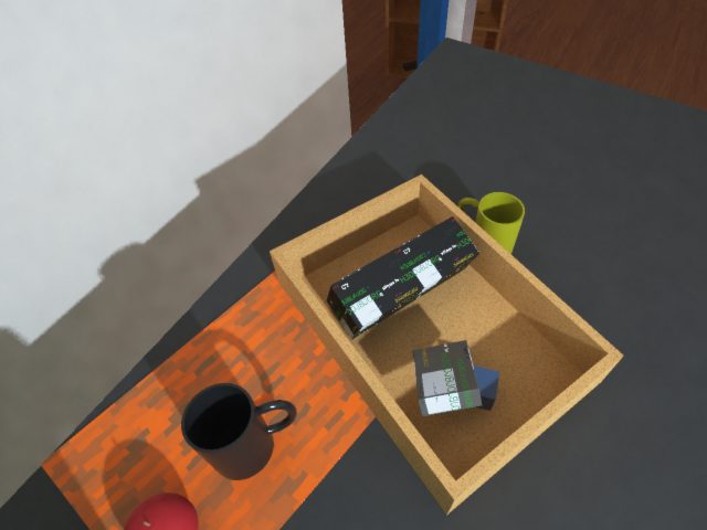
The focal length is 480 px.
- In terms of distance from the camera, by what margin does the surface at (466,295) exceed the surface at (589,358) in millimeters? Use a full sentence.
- Taking the surface at (589,358) as the reference, the surface at (466,295) is farther away by 111 mm.
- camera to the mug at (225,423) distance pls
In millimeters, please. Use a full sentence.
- From where the picture was taken, the mug at (225,423) is about 583 mm away.
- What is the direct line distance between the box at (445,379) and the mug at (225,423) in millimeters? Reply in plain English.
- Straight-line distance, the box at (445,379) to the mug at (225,423): 264 mm.
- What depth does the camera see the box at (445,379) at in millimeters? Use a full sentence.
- Along the camera's viewing axis, the box at (445,379) is 534 mm out.
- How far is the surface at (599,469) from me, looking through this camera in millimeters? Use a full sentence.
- From where the picture was taken, the surface at (599,469) is about 533 mm away.
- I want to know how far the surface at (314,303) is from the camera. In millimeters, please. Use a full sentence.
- From the viewpoint of this photo, the surface at (314,303) is 604 mm away.
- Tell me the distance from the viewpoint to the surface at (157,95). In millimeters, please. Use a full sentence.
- The surface at (157,95) has a depth from the camera of 884 mm.
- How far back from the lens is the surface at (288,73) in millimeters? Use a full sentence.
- The camera sees the surface at (288,73) at a depth of 1169 mm.
